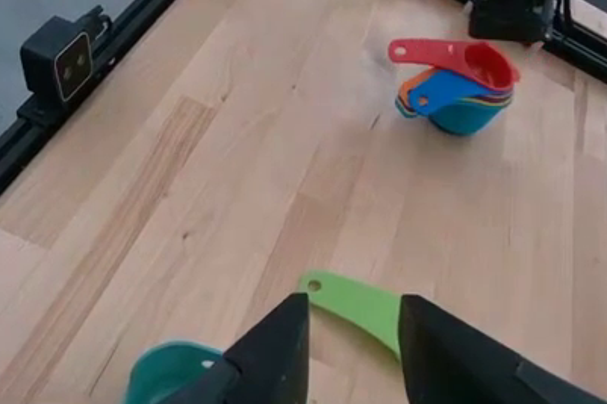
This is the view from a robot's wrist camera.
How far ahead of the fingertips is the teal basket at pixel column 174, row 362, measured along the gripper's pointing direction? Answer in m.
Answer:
0.149 m
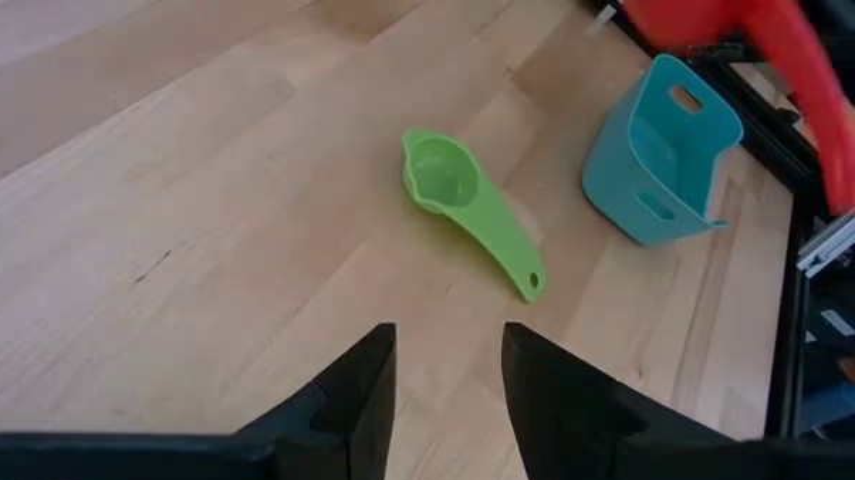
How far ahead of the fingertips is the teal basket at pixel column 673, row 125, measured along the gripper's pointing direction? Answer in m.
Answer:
0.348 m
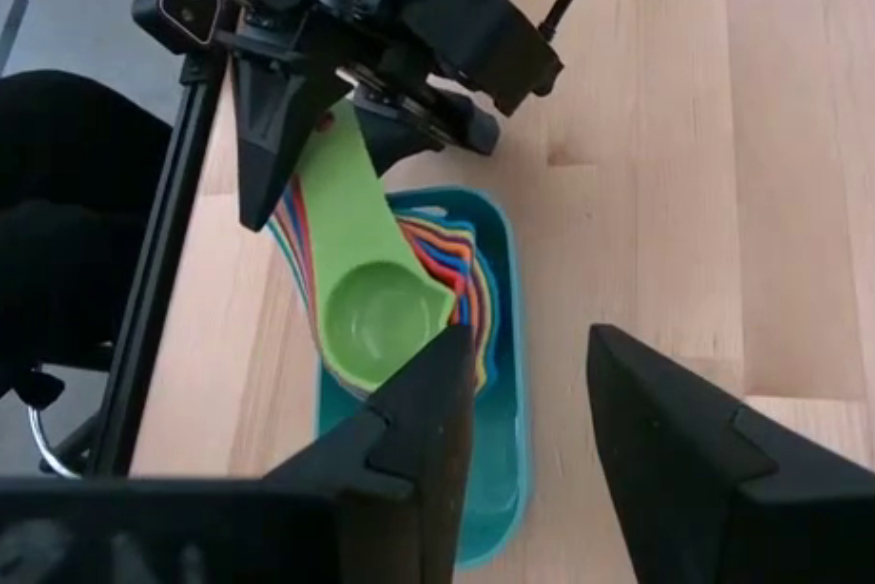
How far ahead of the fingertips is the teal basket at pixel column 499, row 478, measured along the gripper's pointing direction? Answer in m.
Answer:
0.140 m
